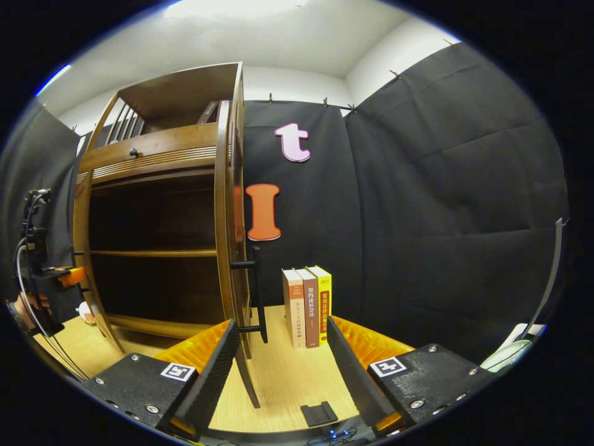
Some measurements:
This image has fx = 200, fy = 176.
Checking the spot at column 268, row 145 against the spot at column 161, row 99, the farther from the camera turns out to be the spot at column 268, row 145.
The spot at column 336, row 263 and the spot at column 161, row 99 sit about 135.0 cm from each other.
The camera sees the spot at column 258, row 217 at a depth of 102.0 cm.
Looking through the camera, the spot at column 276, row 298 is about 100.6 cm away.
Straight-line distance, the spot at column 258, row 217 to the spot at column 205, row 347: 94.9 cm.
